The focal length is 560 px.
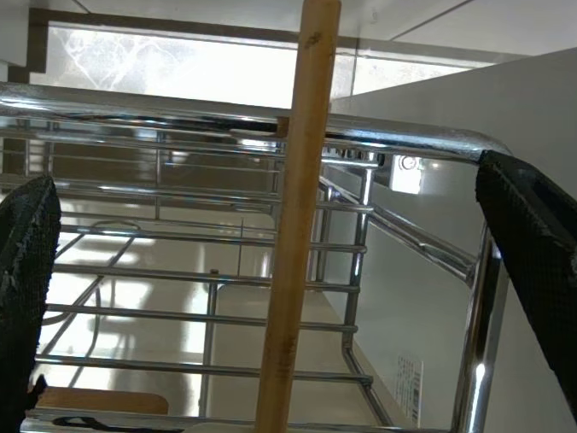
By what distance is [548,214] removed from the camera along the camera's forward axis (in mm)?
98

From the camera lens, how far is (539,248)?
9.9 centimetres

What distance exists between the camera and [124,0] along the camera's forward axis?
51.3cm

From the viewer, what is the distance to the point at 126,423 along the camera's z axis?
0.451 feet

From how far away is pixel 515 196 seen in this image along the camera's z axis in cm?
10.5
